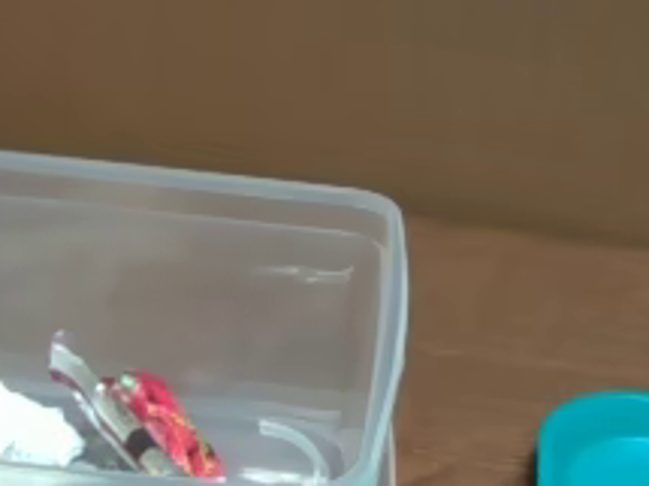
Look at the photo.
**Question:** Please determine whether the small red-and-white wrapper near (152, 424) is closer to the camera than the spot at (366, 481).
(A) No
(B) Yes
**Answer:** A

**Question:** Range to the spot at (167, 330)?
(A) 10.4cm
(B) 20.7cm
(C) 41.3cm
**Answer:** C

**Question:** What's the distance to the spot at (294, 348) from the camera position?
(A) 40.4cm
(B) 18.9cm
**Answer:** A

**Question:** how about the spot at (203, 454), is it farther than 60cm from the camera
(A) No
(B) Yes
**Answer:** A

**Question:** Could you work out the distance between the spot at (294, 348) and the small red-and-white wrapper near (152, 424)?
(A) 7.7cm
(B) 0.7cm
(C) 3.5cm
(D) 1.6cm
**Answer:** A

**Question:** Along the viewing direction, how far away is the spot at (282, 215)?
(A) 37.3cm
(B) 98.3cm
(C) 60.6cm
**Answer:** A

